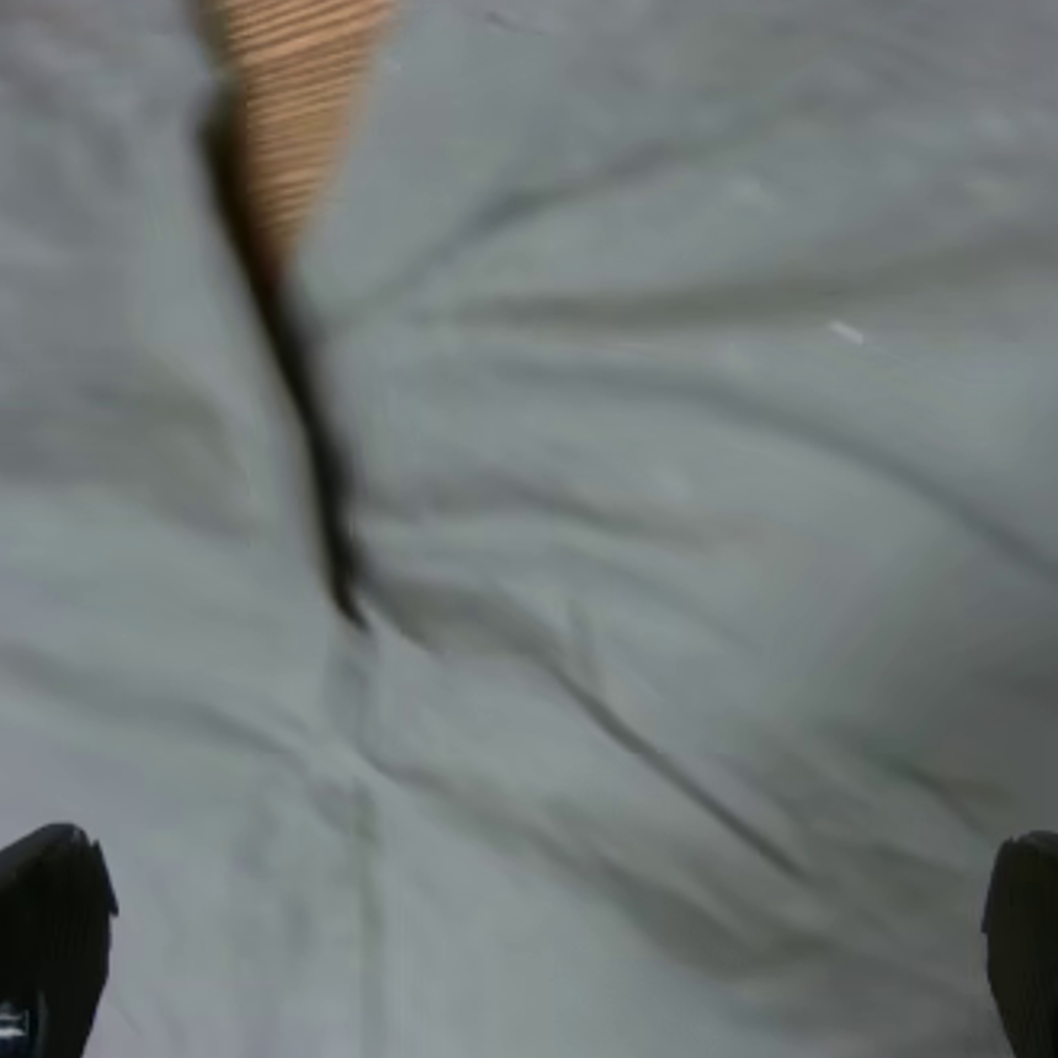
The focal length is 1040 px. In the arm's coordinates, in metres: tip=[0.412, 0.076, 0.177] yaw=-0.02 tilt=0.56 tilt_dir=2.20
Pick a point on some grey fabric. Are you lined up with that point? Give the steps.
Grey fabric: at (928, 286)
Going straight down, the gripper lands at: (803, 648)
Gap right in the image ≈ 0.030 m
Gap up in the image ≈ 0.093 m
Image right, in the arm's axes = (cos(yaw), sin(yaw)) = (cos(-0.02), sin(-0.02)) = (1.000, -0.020)
Image up, in the arm's axes = (-sin(yaw), cos(yaw)) = (0.020, 1.000)
Move = gap right * image right + gap up * image up = 0.030 * (1.000, -0.020) + 0.093 * (0.020, 1.000) = (0.032, 0.092) m
Goal = tip + move = (0.412, 0.076) + (0.032, 0.092) = (0.444, 0.168) m
Distance to move = sqrt(0.032^2 + 0.092^2) = 0.097 m
Lined up (within 0.02 m)? 0.097 >= 0.02, so no
